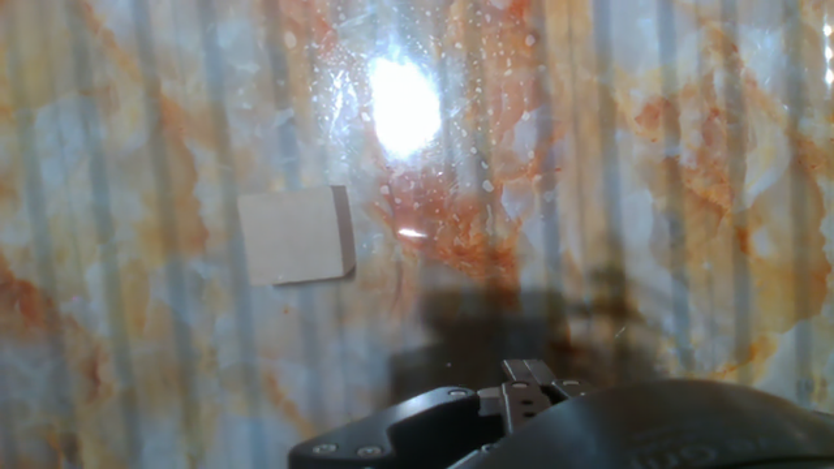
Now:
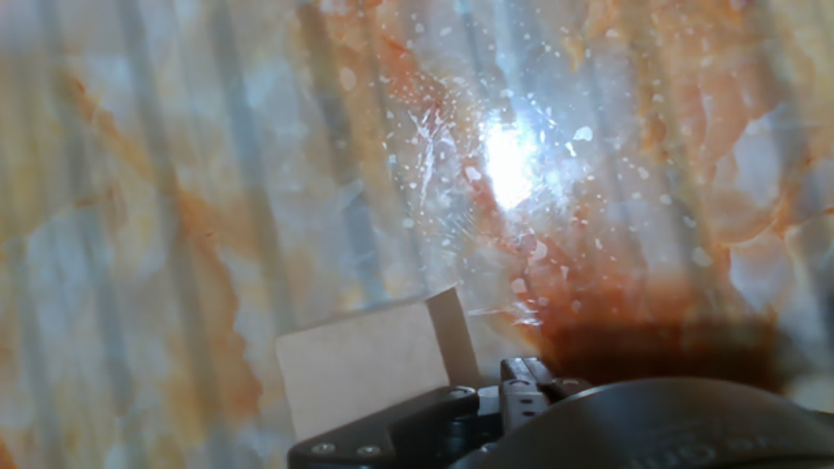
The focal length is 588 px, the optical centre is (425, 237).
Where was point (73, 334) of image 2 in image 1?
[69, 184]
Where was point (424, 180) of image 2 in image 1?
[334, 116]
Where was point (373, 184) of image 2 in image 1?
[300, 113]
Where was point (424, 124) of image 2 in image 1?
[338, 80]
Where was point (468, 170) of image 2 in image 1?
[363, 114]
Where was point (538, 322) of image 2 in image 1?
[393, 213]
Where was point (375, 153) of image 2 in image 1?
[304, 92]
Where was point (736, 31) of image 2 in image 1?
[526, 59]
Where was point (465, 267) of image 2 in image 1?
[354, 174]
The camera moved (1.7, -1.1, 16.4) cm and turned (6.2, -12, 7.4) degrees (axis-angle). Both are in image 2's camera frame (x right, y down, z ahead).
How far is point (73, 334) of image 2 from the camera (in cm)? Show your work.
Match in image 1: (69, 184)
Lens distortion: small
Without the rotation = (69, 184) rotated by (-6.2, 12, -7.4) degrees = (221, 284)
Shift in x = 221 − 73 = 148 px
Pixels from centre = 221 − 425 = -204 px
Depth = (focal length × move right − pixels from centre × move ahead) ÷ shift = (588 × 1.7 − (-204) × 16.4) ÷ 148 = (999.6 − (-3345.6)) ÷ 148 = 4345.2 ÷ 148 = 29.4 cm
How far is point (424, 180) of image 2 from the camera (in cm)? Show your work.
Match in image 1: (334, 116)
Lens distortion: small
Without the rotation = (334, 116) rotated by (-6.2, 12, -7.4) degrees = (448, 187)
Shift in x = 448 − 424 = 24 px
Pixels from centre = 448 − 425 = 23 px
Depth = (focal length × move right − pixels from centre × move ahead) ÷ shift = (588 × 1.7 − 23 × 16.4) ÷ 24 = (999.6 − 377.2) ÷ 24 = 622.4 ÷ 24 = 25.9 cm
